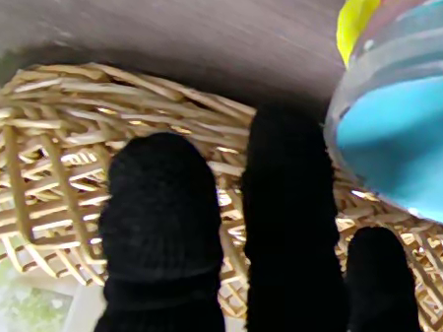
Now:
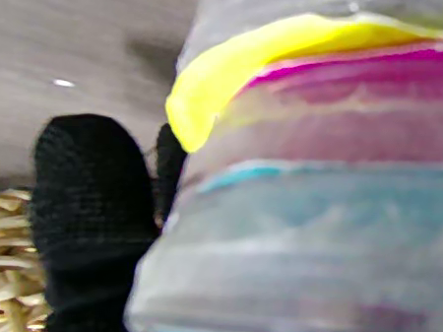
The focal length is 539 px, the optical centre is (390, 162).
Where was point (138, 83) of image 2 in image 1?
out of view
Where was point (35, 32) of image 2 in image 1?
out of view
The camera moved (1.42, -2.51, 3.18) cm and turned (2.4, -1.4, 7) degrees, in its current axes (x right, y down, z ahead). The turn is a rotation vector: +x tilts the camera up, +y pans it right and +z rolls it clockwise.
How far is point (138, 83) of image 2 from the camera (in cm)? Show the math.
In image 1: out of view, so can't triangulate
Depth by eye ≈ 11.0 cm
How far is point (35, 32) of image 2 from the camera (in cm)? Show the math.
In image 1: out of view, so can't triangulate
Depth by eye ≈ 9.5 cm
